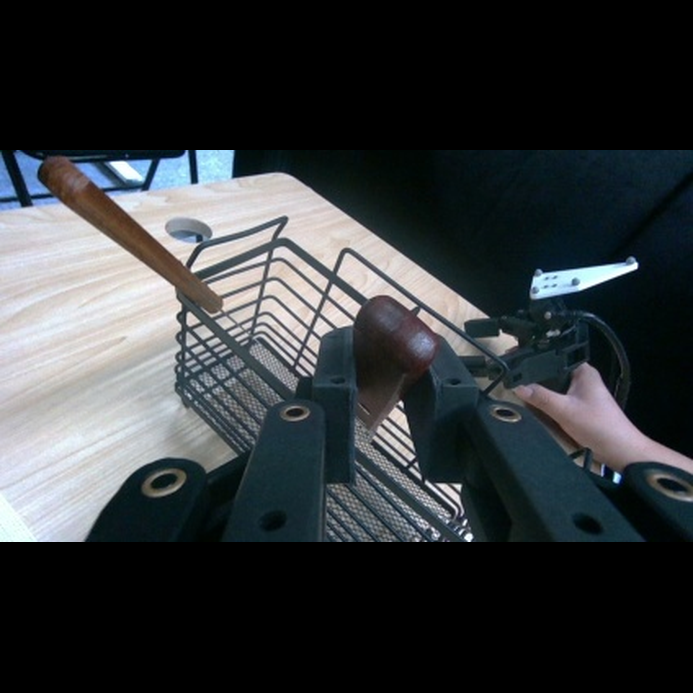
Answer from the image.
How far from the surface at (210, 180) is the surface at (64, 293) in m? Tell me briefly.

Somewhere around 1.589 m.

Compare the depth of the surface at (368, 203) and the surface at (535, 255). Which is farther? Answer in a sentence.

That's the surface at (368, 203).

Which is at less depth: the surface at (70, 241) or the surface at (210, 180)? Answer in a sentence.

That's the surface at (70, 241).

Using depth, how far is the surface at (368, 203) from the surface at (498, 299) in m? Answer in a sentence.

The distance is about 0.625 m.

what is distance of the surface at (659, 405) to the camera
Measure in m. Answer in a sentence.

Its depth is about 1.081 m.

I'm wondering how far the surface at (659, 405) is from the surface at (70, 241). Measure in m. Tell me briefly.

Around 1.461 m, point to point.

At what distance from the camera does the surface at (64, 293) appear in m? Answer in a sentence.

It's about 0.296 m away.

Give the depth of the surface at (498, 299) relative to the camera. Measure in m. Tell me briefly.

1.226 m, roughly.

